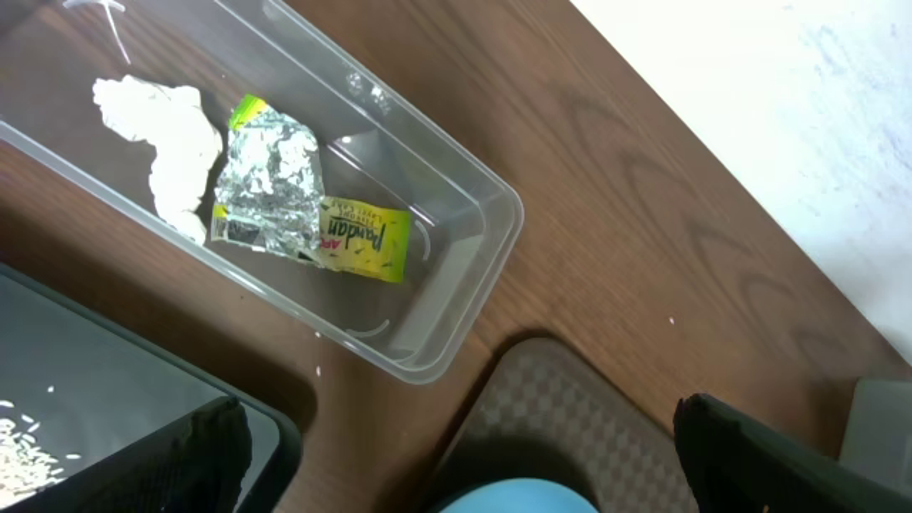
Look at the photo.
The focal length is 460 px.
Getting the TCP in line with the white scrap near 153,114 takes 0.182 m left and 0.029 m up.
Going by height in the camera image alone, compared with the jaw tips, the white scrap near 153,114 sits higher.
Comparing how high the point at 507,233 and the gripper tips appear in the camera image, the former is higher.
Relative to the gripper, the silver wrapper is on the left.
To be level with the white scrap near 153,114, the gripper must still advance 0.211 m.
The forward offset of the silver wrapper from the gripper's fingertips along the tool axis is 0.218 m.
